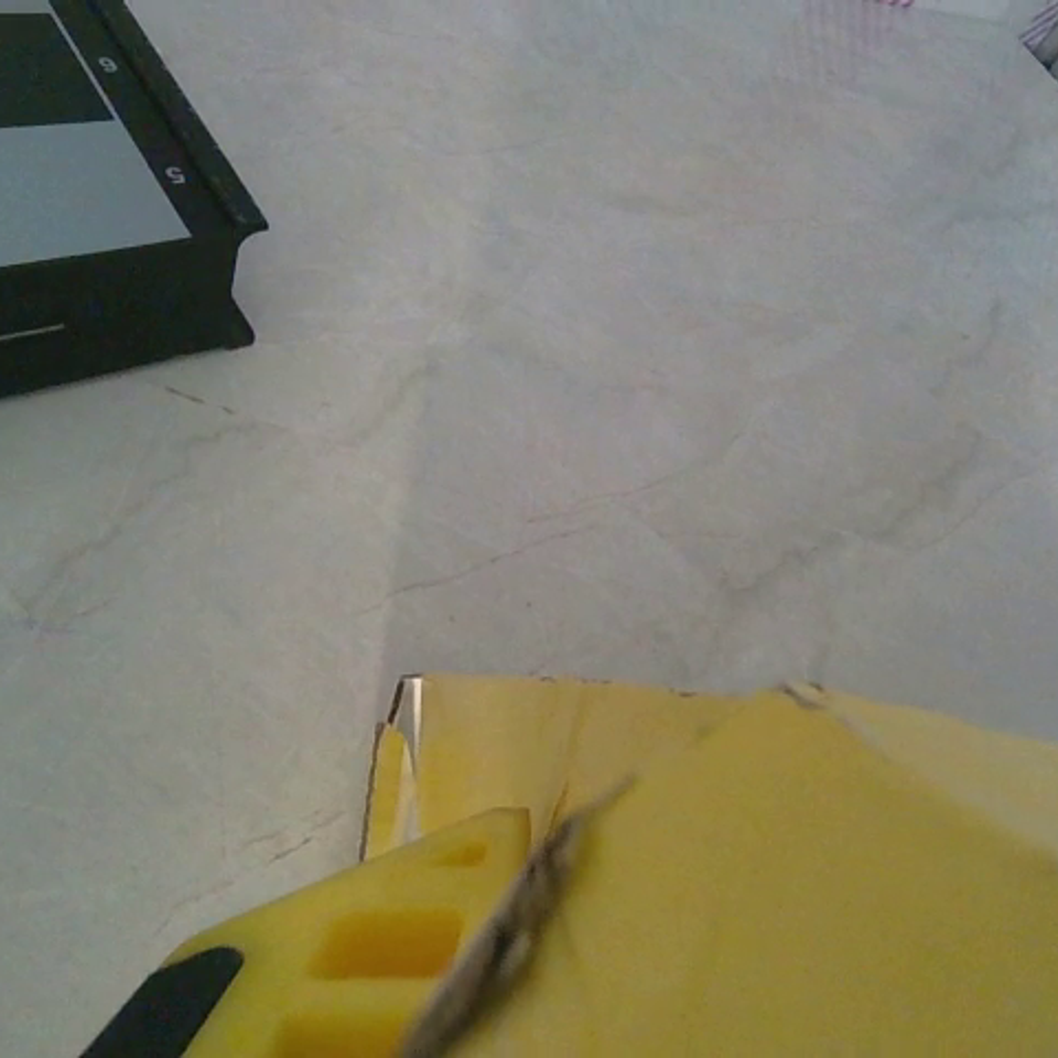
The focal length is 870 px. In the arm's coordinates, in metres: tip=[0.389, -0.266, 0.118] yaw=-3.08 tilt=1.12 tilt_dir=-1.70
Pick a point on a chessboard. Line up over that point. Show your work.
Chessboard: pixel (40, 170)
Going straight down, the gripper lands at: (373, 988)
Offset right in the image ~ -0.100 m
Offset up in the image ~ 0.147 m
Image right, in the arm's axes = (cos(yaw), sin(yaw)) = (cos(-3.08), sin(-3.08)) = (-0.998, -0.062)
Image up, in the arm's axes = (-sin(yaw), cos(yaw)) = (0.062, -0.998)
Move = offset right * image right + offset up * image up = -0.100 * (-0.998, -0.062) + 0.147 * (0.062, -0.998) = (0.109, -0.141) m
Goal = tip + move = (0.389, -0.266) + (0.109, -0.141) = (0.498, -0.407) m
Length of the move = sqrt(0.109**2 + (-0.141)**2) = 0.178 m
Lined up before the move (within 0.02 m)? 0.178 >= 0.02, so no
